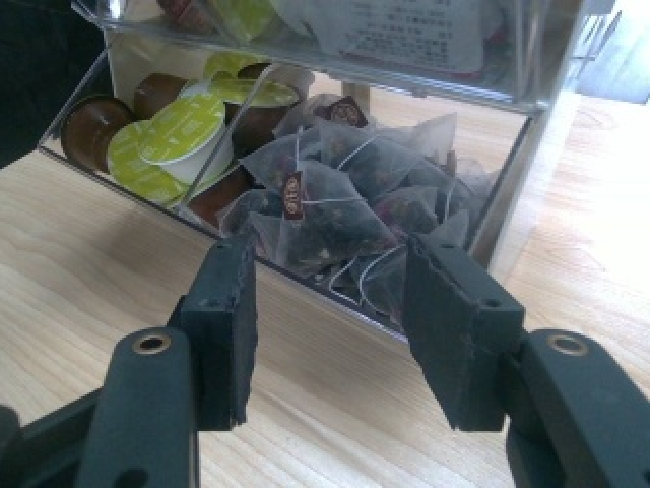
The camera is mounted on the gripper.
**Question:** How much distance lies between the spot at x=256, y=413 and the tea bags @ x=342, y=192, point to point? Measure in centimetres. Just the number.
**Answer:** 11.4

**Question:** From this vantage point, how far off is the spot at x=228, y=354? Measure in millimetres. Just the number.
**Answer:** 75

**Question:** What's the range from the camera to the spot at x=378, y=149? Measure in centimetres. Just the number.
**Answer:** 21.8

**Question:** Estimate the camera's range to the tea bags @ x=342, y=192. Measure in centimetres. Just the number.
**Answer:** 19.7

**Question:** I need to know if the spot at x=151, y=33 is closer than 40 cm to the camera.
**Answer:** Yes

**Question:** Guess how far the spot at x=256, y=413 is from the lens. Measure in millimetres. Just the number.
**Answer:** 213

